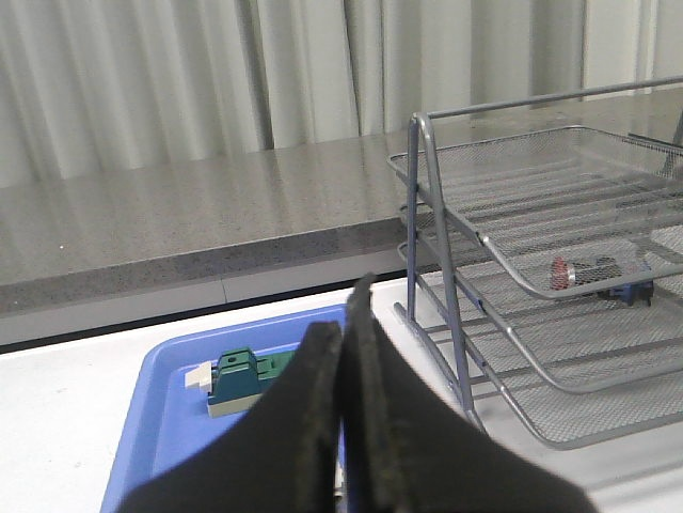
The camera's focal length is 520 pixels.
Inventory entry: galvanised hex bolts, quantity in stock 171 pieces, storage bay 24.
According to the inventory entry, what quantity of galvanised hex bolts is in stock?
171 pieces
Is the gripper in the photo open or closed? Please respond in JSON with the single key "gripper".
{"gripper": "closed"}
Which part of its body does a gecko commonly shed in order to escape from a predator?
A gecko commonly sheds its tail to escape from a predator.
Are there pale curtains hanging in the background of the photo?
Yes, pale curtains hang in the background.
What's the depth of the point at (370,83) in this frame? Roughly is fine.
roughly 123 cm
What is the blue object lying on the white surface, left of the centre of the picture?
It is a shallow blue tray.
